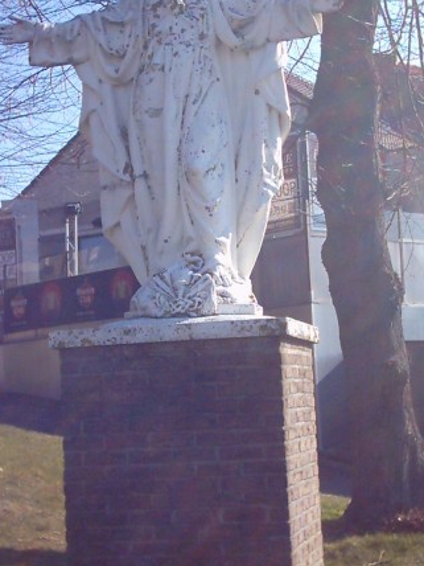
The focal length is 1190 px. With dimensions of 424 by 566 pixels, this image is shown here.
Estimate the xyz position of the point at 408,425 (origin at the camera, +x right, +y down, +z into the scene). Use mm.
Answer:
(1682, 1214, 10334)

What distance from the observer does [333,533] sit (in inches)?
393

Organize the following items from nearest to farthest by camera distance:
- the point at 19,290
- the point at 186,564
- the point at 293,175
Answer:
the point at 186,564 < the point at 293,175 < the point at 19,290

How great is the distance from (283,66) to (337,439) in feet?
45.0

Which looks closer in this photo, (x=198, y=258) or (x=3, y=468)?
(x=198, y=258)

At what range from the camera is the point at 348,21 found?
10.1 m

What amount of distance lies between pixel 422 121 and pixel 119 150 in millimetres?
4730

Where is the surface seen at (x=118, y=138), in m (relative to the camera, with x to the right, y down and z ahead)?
(-0.50, -0.77, 6.34)

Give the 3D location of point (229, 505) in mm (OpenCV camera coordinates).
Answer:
(81, 1061, 5725)

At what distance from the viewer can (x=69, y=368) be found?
601 cm

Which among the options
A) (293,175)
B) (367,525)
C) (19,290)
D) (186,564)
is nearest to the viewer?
(186,564)

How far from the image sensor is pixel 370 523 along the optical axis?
10.0 metres

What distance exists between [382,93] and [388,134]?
6.46 feet

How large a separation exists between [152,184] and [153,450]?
1383 mm

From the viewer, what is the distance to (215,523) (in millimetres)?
5716

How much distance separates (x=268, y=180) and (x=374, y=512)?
464 centimetres

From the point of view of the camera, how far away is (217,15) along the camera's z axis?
6253 millimetres

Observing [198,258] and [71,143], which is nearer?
[198,258]

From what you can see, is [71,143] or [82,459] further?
[71,143]

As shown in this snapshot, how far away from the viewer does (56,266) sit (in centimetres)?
2702

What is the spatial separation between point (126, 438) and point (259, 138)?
1702mm

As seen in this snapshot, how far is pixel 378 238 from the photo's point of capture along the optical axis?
1042 cm

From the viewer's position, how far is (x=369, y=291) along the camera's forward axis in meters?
10.4
